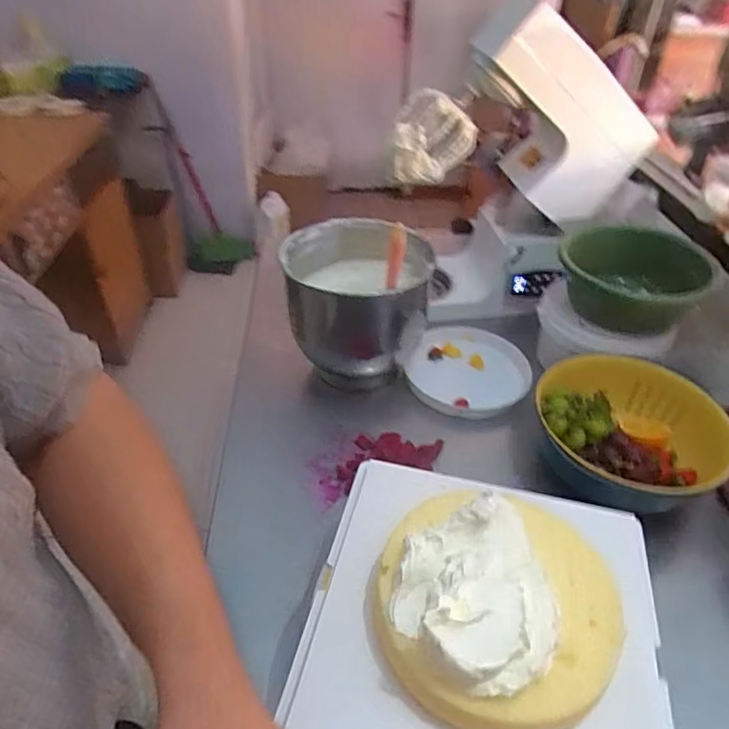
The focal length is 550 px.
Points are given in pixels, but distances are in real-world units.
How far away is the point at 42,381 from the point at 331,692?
38.0cm

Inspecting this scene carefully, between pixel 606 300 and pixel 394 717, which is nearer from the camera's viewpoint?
pixel 394 717

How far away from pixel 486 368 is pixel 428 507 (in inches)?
18.40

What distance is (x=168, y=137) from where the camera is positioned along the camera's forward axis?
1965 millimetres

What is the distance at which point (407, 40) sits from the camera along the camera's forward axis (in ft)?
4.711

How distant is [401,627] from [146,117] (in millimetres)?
1990

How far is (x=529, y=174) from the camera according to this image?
930mm

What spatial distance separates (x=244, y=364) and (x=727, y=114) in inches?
53.68

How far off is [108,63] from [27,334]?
1.940 metres

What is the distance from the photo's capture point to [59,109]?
63.09 inches

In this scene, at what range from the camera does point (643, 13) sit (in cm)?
148.5

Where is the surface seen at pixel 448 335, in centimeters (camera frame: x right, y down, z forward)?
(14.7, -5.0, 96.1)

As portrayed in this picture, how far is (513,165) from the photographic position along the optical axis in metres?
0.962

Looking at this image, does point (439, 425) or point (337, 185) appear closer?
point (439, 425)

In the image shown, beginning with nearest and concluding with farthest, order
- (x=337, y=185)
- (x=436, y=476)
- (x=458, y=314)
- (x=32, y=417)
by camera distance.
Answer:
(x=32, y=417) < (x=436, y=476) < (x=458, y=314) < (x=337, y=185)

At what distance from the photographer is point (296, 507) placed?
747mm

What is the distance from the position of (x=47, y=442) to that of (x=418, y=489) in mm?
349

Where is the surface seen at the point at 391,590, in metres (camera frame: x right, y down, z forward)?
(0.021, 0.176, 0.429)

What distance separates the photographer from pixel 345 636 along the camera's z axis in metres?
0.532

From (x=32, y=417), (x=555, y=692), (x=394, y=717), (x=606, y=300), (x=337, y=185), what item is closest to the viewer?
(x=32, y=417)

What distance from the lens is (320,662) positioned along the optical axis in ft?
1.737

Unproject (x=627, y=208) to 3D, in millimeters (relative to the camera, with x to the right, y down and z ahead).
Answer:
(479, -285, 1005)

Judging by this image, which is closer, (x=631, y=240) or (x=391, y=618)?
(x=391, y=618)
